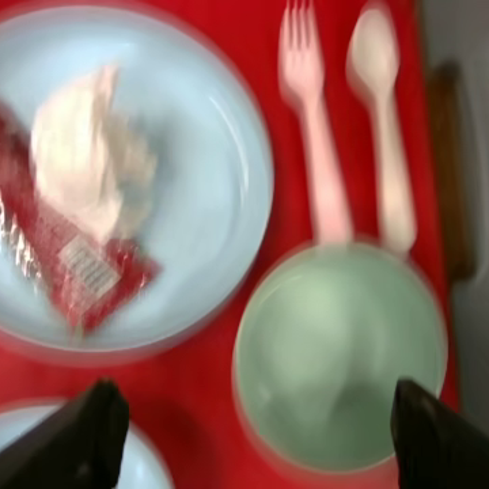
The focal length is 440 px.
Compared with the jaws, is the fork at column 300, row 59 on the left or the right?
right
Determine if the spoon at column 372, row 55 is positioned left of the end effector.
No.
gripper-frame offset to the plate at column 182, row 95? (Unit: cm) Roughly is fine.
5 to the left, 4 up and 20 forward
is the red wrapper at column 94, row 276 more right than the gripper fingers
No.
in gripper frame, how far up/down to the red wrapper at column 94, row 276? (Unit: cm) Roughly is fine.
5 down
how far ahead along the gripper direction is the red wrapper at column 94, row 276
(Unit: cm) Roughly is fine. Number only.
14
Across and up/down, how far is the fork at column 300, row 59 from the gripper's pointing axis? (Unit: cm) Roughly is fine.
3 to the right and 6 up
